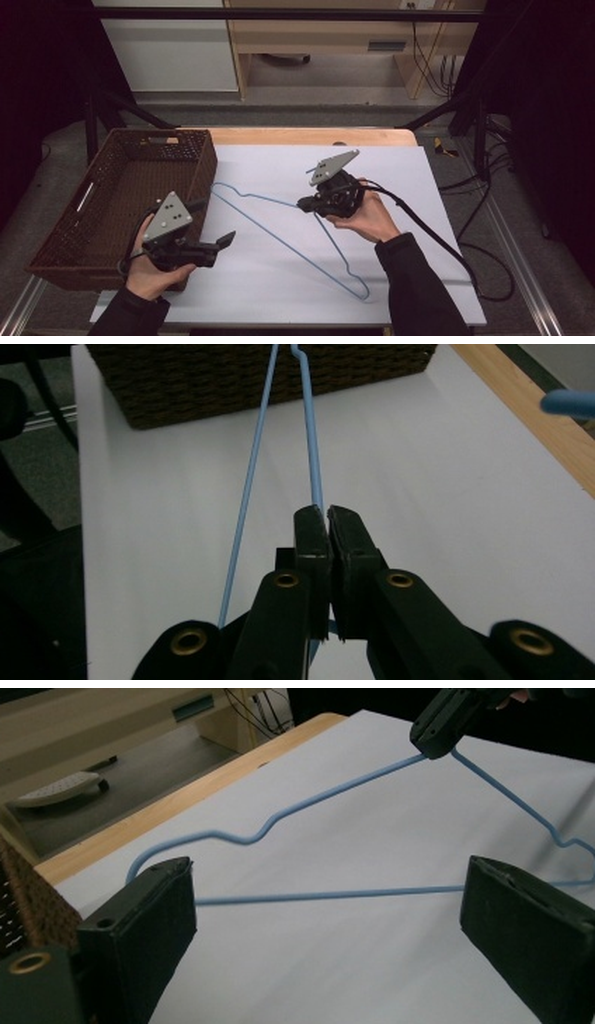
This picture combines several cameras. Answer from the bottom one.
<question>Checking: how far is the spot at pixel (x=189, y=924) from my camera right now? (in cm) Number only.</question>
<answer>9.3</answer>
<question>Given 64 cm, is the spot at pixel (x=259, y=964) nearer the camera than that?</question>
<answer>Yep.</answer>
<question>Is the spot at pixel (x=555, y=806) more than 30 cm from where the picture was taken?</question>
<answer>Yep.</answer>
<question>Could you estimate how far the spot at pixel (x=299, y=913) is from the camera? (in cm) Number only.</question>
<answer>32.9</answer>
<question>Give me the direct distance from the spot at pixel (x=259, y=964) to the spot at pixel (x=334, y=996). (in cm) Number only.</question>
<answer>7.2</answer>
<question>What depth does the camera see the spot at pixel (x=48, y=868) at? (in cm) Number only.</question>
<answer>44.6</answer>
